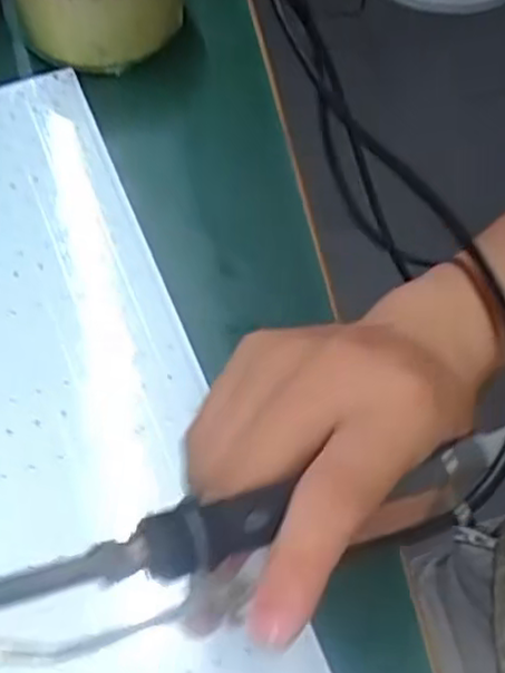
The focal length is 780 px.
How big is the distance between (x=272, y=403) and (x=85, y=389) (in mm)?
117

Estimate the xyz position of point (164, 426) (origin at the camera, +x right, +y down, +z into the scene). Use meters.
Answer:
(-0.037, 0.038, 0.326)

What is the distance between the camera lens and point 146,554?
0.677ft

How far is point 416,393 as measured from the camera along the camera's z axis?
9.42 inches

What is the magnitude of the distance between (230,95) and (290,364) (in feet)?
0.766

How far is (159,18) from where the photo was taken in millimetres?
423

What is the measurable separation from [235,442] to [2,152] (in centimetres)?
23.0

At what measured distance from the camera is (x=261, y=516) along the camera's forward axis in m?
0.216

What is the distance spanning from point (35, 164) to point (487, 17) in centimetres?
156.3

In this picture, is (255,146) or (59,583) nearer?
(59,583)

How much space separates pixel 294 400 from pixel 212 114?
0.241 m

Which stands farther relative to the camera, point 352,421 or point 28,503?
point 28,503

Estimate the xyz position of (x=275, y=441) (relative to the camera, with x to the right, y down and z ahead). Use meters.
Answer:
(0.007, 0.033, 0.238)

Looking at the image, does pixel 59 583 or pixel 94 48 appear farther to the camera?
pixel 94 48

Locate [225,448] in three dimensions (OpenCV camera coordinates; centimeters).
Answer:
(-0.9, 3.7, 25.3)

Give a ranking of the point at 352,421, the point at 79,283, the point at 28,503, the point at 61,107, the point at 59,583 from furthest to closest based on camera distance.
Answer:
the point at 61,107
the point at 79,283
the point at 28,503
the point at 352,421
the point at 59,583

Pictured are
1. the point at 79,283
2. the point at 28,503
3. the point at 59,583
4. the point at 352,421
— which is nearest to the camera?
the point at 59,583

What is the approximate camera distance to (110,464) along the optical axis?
0.318 meters

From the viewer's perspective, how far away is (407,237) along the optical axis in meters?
0.524

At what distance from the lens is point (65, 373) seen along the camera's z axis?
1.109ft

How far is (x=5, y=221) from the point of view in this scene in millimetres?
381

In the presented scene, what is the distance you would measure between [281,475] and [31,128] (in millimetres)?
258

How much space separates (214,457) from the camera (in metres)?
0.256
